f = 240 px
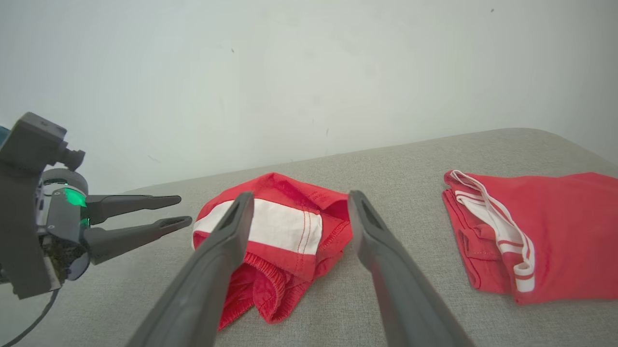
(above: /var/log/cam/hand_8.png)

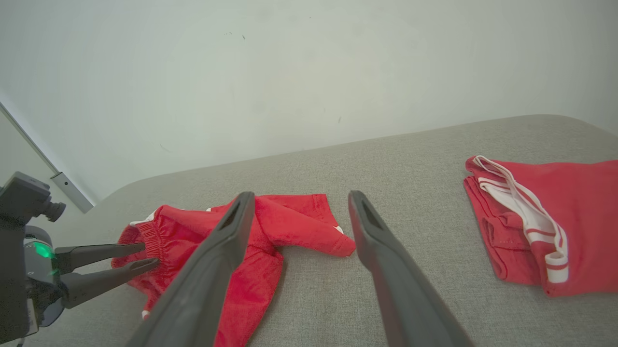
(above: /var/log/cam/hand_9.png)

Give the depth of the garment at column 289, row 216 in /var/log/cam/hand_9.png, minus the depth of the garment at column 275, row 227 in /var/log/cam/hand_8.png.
3.6 cm
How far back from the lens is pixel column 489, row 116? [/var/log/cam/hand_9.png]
Roughly 53.6 cm
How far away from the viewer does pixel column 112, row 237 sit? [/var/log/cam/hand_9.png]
Roughly 37.5 cm
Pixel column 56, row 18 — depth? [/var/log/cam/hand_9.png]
Roughly 57.4 cm
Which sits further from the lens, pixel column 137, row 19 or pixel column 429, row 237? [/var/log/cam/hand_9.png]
Pixel column 137, row 19
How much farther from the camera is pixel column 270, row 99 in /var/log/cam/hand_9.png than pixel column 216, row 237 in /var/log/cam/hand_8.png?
52.0 cm
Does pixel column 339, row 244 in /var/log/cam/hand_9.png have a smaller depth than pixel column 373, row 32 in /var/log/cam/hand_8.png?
Yes
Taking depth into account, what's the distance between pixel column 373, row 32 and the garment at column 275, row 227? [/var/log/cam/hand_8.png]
Roughly 47.7 cm
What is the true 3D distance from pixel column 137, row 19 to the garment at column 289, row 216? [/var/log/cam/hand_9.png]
Roughly 64.9 cm
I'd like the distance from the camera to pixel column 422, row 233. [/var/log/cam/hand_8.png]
Roughly 25.7 cm
